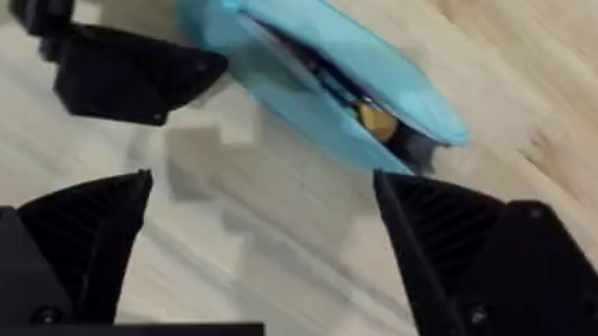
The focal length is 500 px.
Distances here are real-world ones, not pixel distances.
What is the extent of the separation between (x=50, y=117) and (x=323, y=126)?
21.6 centimetres

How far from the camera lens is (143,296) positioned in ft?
1.40

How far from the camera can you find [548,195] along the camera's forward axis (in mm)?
465

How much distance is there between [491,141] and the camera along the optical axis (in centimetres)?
44.3

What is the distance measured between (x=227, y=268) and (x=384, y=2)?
260 mm

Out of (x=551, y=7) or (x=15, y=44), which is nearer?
(x=15, y=44)

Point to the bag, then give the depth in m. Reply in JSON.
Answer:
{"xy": [281, 39], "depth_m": 0.315}

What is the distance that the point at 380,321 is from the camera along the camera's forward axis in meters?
0.47

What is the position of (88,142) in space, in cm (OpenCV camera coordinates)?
(-17.0, -2.0, 38.8)

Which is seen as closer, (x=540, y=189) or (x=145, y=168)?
(x=145, y=168)

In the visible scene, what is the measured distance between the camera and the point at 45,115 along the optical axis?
1.239ft

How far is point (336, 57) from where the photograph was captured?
30.6 cm

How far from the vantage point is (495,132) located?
442 millimetres

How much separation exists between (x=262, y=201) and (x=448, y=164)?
6.45 inches

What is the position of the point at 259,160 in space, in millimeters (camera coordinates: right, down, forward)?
(-33, -6, 414)

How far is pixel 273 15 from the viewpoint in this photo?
29.2 centimetres

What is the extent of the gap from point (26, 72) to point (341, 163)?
0.865 feet

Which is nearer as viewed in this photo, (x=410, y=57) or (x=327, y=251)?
(x=410, y=57)

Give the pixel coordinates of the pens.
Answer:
[368, 115]
